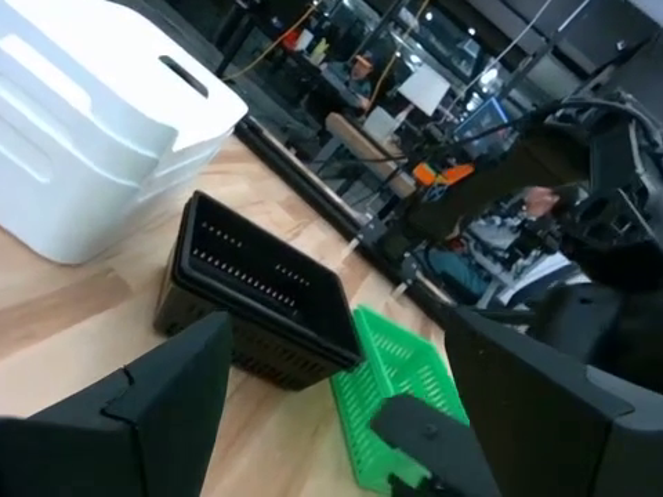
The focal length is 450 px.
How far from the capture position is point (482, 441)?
91 mm

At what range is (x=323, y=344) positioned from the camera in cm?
31.3

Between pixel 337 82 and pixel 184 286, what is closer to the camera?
pixel 184 286

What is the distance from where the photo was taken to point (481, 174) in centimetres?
58.7

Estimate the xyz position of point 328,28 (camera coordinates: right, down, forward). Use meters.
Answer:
(-0.032, -1.594, 3.241)

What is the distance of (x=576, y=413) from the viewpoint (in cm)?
6.5

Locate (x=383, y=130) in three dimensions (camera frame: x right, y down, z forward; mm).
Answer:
(241, -563, 2164)

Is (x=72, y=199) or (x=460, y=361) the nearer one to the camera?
(x=460, y=361)

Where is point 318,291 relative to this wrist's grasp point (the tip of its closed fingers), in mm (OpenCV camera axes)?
(-14, 20, 299)

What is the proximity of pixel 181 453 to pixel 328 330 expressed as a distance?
30.2 centimetres

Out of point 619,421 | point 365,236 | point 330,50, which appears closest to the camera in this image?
point 619,421

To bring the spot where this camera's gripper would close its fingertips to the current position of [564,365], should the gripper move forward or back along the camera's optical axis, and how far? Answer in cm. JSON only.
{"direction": "back", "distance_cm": 3.3}

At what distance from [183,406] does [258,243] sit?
31.1 centimetres

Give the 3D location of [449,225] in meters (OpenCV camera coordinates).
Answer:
(0.174, -0.034, 0.683)

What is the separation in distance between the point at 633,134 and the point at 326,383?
31.8cm

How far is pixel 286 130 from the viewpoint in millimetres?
3317

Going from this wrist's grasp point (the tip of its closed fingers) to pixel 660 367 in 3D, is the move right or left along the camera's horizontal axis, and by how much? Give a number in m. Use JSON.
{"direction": "right", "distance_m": 0.140}

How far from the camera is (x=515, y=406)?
3.12 inches

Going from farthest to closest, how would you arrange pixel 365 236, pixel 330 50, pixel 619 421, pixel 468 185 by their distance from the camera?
pixel 330 50, pixel 365 236, pixel 468 185, pixel 619 421

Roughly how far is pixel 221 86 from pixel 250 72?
3.297 metres

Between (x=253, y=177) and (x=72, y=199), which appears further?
(x=253, y=177)

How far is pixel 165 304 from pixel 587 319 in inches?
9.53

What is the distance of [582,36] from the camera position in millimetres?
3572

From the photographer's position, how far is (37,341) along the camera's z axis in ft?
0.757

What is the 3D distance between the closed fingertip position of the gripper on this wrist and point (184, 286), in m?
0.182

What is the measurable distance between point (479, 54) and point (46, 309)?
3.825 meters

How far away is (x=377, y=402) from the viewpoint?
0.336 metres
